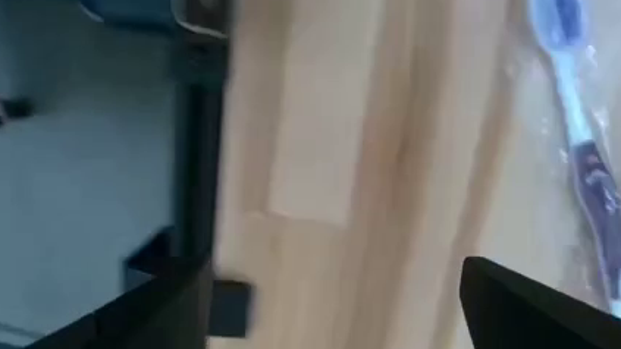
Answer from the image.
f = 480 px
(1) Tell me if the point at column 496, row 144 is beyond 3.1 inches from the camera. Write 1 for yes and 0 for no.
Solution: 1
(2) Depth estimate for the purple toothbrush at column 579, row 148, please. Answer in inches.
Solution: The purple toothbrush at column 579, row 148 sits about 6.8 inches away.
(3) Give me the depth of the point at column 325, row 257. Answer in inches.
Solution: The point at column 325, row 257 sits about 7.7 inches away.
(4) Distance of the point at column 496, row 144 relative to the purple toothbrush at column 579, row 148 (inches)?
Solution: About 1.1 inches apart.
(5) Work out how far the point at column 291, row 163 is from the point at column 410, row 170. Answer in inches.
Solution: About 1.8 inches, straight-line.
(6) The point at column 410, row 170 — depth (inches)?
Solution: About 7.2 inches.
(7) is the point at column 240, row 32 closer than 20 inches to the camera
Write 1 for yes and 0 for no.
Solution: 1
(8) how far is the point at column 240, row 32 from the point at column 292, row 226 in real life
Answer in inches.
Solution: ~3.1 inches
